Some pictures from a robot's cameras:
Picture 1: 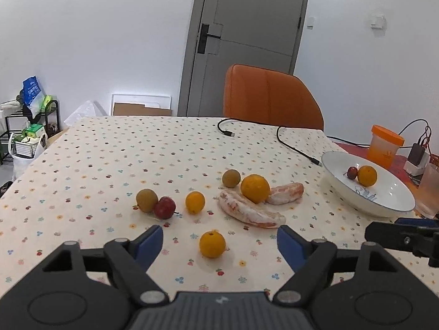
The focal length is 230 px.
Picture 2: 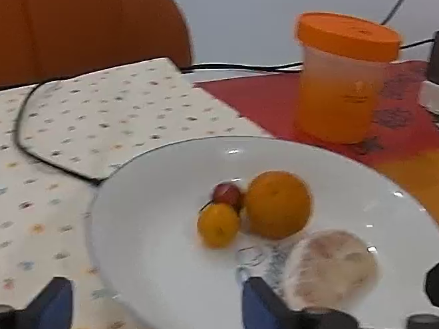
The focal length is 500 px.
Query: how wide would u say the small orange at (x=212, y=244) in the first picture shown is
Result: Maybe 26 millimeters.
